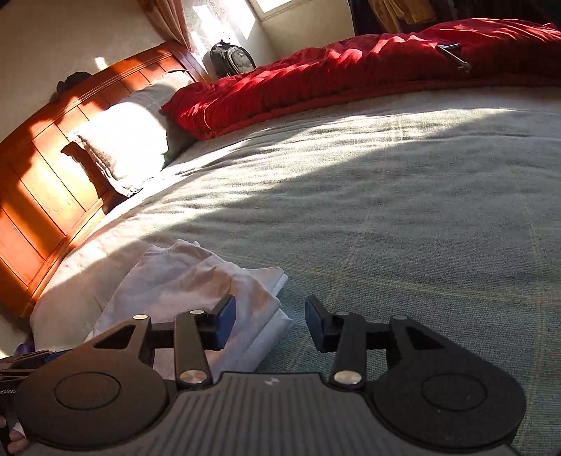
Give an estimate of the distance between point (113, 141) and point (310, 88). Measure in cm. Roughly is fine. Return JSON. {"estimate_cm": 64}
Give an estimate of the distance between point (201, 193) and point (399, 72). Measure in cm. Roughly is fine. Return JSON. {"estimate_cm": 50}
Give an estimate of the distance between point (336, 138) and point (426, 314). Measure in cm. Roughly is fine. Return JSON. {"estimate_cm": 35}
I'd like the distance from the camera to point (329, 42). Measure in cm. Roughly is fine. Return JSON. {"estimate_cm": 156}
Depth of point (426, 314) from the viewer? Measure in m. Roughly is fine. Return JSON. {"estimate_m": 0.15}
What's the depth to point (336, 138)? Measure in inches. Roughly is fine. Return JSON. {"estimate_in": 17}
